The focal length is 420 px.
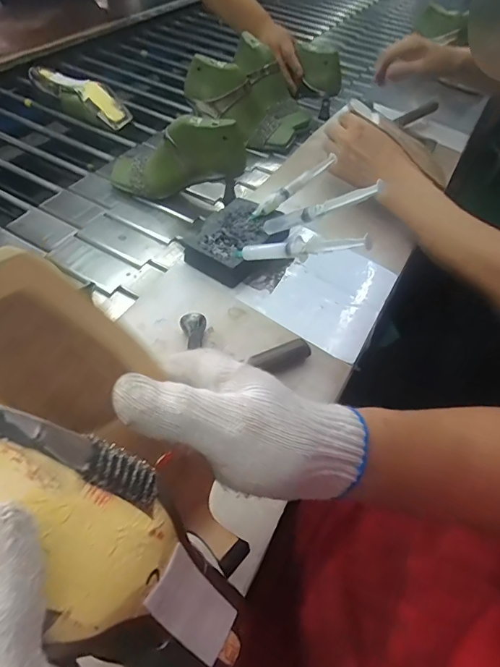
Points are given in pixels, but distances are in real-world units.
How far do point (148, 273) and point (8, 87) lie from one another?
0.667 metres

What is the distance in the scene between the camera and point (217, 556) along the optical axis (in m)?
0.268

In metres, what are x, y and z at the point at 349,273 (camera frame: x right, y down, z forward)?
(0.129, -0.077, 0.541)

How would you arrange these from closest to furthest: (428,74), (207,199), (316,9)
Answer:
(207,199), (428,74), (316,9)

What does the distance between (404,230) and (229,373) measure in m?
0.440

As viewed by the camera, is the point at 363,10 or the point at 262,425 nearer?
the point at 262,425

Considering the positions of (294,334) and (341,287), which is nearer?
(294,334)

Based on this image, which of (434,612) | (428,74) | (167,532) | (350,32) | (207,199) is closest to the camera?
(167,532)

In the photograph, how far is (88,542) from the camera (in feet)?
0.550

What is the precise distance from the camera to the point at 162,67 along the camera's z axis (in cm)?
105.6

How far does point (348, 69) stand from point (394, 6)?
72.8 centimetres

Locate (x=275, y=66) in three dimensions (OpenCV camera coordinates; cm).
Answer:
(5.2, -54.5, 85.0)

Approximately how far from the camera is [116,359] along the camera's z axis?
211 mm

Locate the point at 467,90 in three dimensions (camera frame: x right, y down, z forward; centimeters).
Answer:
(46.6, -52.0, 89.5)

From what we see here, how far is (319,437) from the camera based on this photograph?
232 millimetres

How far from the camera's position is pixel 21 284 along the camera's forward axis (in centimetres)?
18.6

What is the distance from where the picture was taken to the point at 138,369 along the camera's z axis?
0.217 metres

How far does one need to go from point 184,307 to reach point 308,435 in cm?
28.8

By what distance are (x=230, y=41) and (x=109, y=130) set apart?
0.603m

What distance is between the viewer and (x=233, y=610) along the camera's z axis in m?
0.243

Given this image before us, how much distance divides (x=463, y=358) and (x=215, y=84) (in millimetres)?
685

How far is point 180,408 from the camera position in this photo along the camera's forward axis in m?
0.198

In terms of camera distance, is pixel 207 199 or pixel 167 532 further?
pixel 207 199
